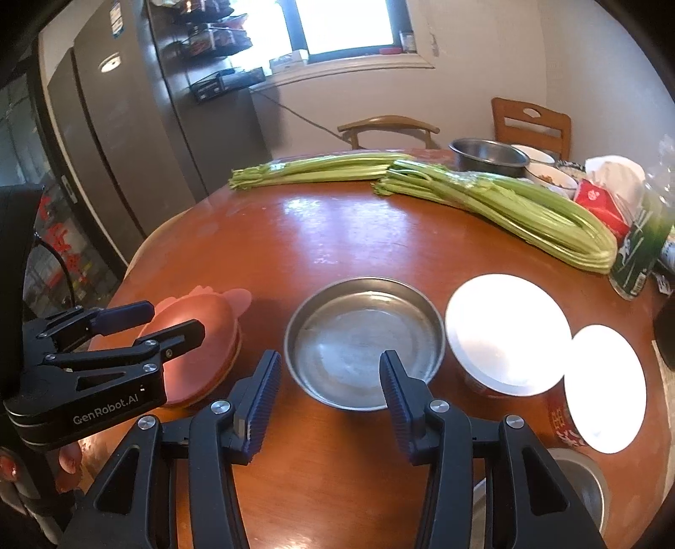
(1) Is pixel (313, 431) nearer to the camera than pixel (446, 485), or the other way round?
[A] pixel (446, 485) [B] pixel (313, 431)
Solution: [A]
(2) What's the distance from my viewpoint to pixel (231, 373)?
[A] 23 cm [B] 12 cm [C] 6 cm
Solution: [A]
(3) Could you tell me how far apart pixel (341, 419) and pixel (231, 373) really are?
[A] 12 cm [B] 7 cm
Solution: [A]
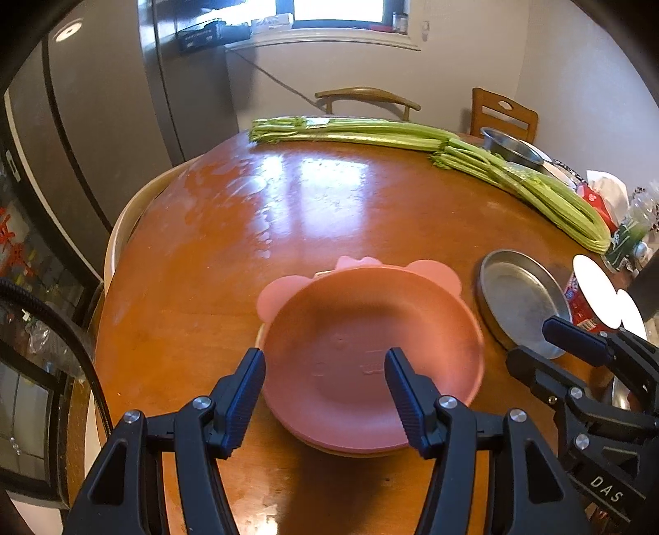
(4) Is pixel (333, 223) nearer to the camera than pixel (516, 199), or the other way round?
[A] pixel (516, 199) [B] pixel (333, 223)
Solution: [B]
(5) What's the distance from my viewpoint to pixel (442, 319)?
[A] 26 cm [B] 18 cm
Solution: [B]
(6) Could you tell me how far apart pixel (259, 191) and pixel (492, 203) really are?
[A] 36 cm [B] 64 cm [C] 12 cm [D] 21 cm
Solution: [A]
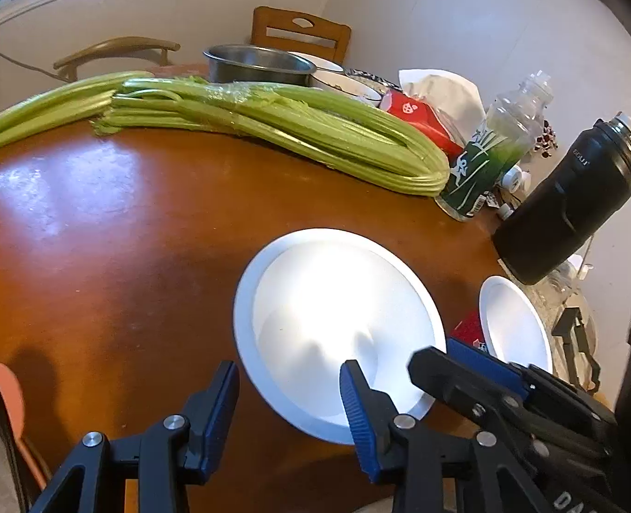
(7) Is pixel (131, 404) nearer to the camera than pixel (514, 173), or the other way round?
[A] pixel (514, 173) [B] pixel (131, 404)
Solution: [B]
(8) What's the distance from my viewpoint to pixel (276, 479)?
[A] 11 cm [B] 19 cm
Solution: [A]
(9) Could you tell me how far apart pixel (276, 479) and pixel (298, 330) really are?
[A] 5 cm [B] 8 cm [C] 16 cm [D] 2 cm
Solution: [B]
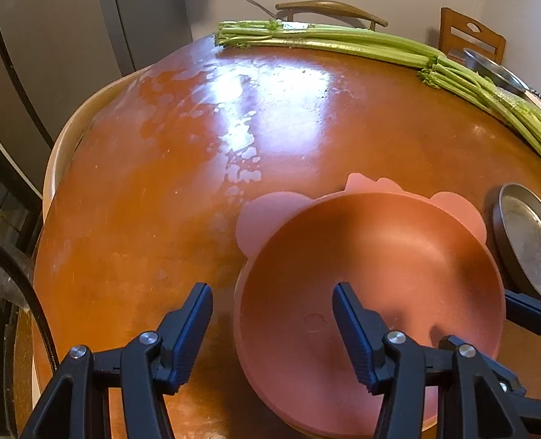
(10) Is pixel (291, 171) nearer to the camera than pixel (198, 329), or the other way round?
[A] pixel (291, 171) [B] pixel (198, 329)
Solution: [B]
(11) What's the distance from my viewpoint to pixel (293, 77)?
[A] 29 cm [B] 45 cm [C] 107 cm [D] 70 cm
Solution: [A]
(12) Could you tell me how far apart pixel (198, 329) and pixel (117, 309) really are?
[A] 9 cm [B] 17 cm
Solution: [A]
